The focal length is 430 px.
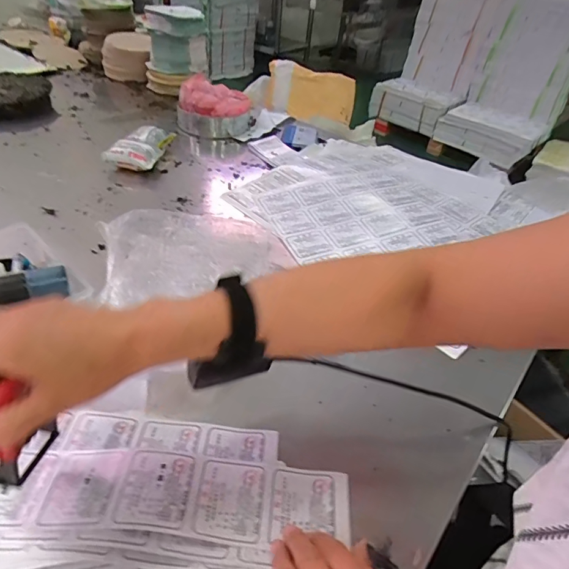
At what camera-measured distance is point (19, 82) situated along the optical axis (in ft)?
3.21

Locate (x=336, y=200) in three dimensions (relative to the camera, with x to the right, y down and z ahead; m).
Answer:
(0.090, -0.146, 0.750)

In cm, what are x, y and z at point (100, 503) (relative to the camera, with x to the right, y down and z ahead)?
(-14.5, 17.3, 33.9)

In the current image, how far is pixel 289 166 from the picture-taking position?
836 millimetres

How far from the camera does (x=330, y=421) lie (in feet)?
1.48

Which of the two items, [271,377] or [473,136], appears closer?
[271,377]

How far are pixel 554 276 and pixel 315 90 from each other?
4.363 ft

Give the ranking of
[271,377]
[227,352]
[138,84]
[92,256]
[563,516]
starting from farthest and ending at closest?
1. [138,84]
2. [92,256]
3. [271,377]
4. [227,352]
5. [563,516]

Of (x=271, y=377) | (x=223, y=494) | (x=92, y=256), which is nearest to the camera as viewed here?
(x=223, y=494)

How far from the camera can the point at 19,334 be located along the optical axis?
0.888 ft

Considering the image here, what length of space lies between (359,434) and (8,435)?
31.6cm

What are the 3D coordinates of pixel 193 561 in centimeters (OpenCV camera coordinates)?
(-6.9, 21.1, 32.6)

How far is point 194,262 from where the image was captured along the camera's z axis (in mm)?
598

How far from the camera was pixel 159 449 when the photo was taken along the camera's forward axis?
390 millimetres

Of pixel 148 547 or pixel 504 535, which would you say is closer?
pixel 148 547

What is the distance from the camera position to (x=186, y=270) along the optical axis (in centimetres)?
58.5

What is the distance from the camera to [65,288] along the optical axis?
474 mm

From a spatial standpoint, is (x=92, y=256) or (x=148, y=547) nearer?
(x=148, y=547)

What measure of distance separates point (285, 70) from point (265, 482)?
51.27 inches

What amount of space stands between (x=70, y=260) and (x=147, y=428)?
0.30 metres

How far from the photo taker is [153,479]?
354 millimetres

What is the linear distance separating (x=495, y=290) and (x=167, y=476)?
0.29 m

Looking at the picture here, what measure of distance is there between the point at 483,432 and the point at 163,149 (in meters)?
0.74
